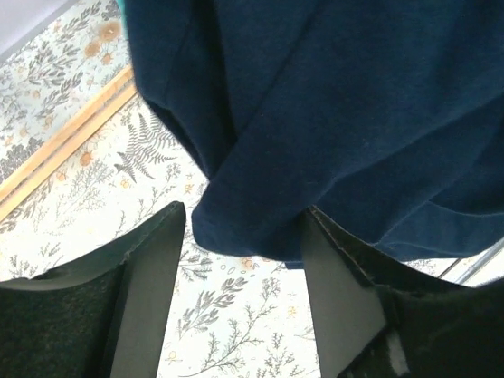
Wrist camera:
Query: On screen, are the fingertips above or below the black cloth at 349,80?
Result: Below.
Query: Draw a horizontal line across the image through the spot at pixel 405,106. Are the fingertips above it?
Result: No.
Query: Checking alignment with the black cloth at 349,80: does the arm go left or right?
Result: Right.
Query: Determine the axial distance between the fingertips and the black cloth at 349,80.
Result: Approximately 0.5 cm.
